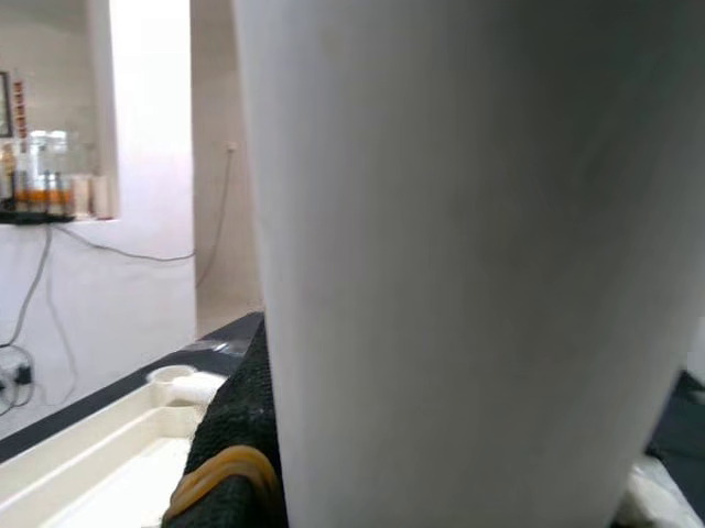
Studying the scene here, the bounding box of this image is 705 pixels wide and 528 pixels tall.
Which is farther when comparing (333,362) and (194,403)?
(194,403)

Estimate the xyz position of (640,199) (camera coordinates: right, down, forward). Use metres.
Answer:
(0.031, -0.006, 0.048)

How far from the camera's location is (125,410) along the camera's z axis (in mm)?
433

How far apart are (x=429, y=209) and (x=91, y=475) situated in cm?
41.9

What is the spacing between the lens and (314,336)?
6.0cm

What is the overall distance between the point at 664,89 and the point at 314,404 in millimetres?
57

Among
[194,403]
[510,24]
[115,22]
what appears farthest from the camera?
[115,22]

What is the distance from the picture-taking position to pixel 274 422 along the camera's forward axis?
2.77 inches

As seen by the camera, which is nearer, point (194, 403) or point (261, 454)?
point (261, 454)

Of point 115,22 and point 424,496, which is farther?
point 115,22

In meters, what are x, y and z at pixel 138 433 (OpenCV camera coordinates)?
(-0.198, 0.162, 0.413)

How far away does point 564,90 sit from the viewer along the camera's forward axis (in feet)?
0.150

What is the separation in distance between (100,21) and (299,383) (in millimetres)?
1282

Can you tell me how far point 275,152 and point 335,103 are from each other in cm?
1.1

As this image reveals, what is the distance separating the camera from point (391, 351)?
57mm

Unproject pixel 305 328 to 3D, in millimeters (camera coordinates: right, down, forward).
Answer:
(-6, 9, 61)

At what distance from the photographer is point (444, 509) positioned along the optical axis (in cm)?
6.4

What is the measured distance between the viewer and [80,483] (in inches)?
13.75

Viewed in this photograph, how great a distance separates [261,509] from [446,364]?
3.4cm

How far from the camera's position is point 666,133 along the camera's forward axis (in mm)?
47

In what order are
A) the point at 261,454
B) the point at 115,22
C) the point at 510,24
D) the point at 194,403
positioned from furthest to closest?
the point at 115,22
the point at 194,403
the point at 261,454
the point at 510,24

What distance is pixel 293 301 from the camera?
61 mm

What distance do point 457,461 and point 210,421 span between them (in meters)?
0.037
